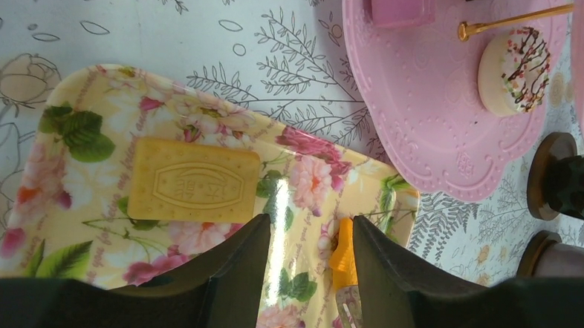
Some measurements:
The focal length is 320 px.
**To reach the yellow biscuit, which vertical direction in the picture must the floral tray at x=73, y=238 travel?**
up

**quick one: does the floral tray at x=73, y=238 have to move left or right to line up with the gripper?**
right

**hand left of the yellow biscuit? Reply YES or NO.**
NO

